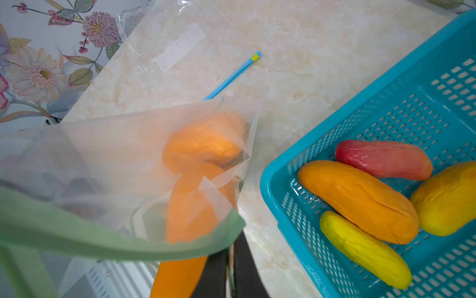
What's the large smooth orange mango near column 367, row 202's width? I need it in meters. 0.065 meters
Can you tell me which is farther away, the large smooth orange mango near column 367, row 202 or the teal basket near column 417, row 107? The teal basket
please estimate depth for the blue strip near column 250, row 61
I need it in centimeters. 36.1 centimeters
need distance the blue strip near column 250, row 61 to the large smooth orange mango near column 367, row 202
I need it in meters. 0.309 meters
